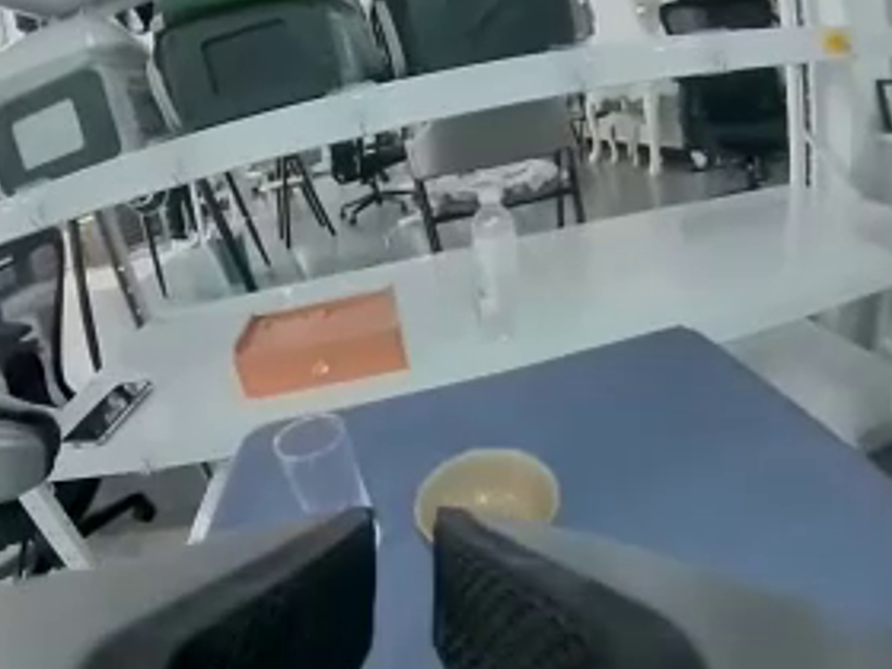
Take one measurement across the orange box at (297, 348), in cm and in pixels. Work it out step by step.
Actual size: about 23.8 cm
Opposite edges: (238, 360), (401, 329)
Size in the image = sqrt((401 - 238)^2 + (360 - 329)^2) = 166 px
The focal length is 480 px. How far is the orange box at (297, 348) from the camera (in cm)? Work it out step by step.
Distance from the camera = focal length * actual size / size in the image = 480 * 23.8 / 166 = 68.8 cm
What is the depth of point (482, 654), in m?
0.09
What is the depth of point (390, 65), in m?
0.69
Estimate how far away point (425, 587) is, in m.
0.35
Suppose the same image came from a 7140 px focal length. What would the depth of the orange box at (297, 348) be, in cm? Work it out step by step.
Distance from the camera = focal length * actual size / size in the image = 7140 * 23.8 / 166 = 1023.7 cm
